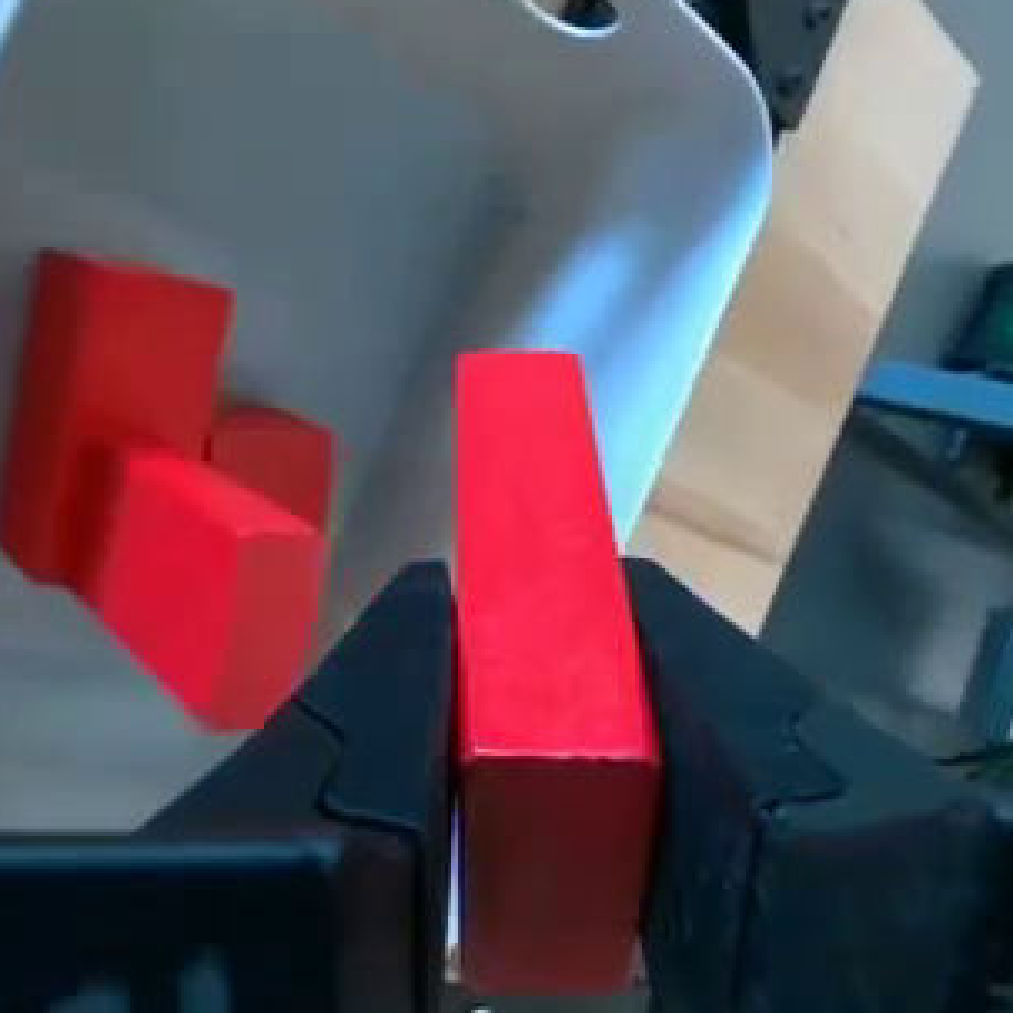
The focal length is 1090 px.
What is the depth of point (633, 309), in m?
0.237
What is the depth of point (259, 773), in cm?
6.4
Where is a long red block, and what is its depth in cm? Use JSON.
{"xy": [536, 489], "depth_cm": 10.2}
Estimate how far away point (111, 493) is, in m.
0.192
